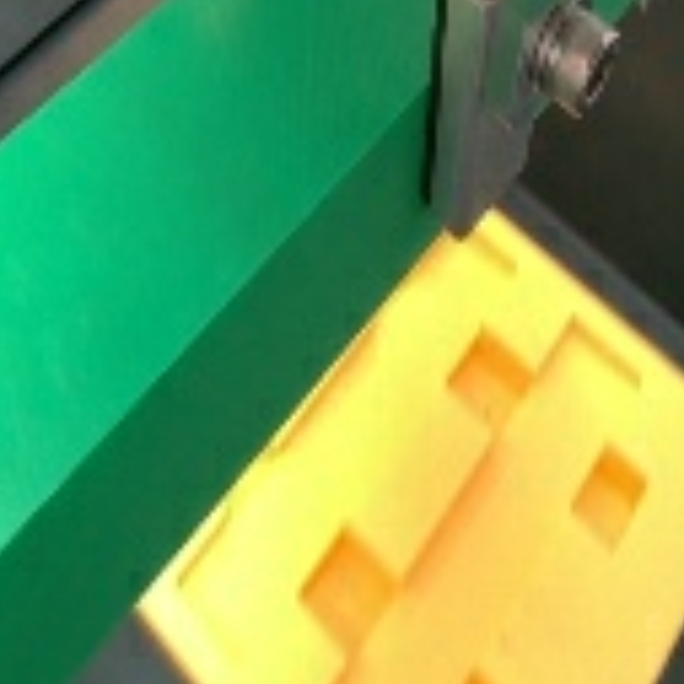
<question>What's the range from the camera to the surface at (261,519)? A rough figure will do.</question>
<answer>39 cm</answer>
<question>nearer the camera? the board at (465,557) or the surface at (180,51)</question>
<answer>The surface at (180,51)</answer>
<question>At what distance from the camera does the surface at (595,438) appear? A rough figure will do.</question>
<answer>40 cm</answer>
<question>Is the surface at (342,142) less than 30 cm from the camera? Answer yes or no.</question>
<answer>Yes</answer>
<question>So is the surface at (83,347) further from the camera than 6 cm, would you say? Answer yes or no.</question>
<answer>Yes</answer>
